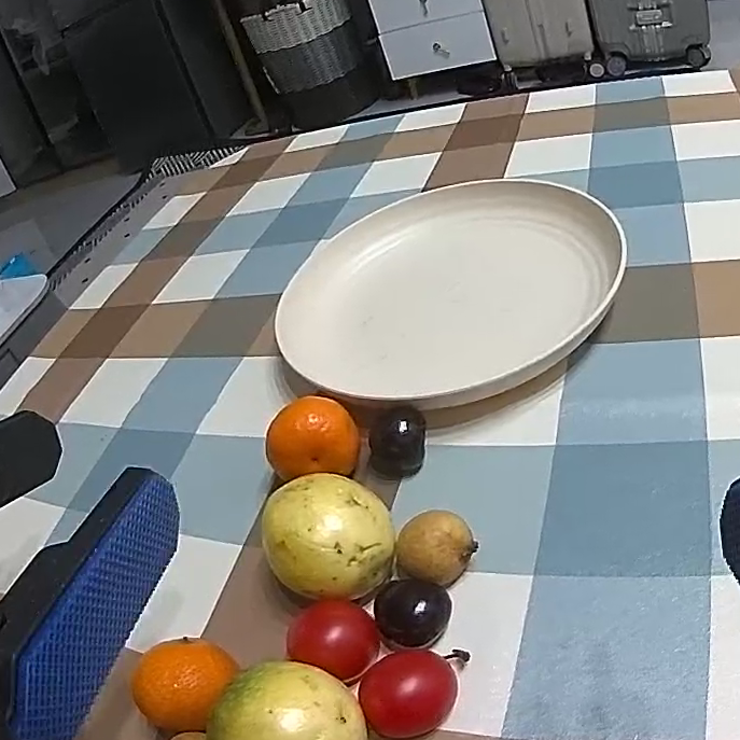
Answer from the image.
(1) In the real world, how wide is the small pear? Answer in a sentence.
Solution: The real-world width of the small pear is close to 1.1 inches.
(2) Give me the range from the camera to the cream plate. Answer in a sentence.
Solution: The camera sees the cream plate at a depth of 15.1 inches.
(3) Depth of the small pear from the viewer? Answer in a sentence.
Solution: The small pear has a depth from the camera of 8.8 inches.
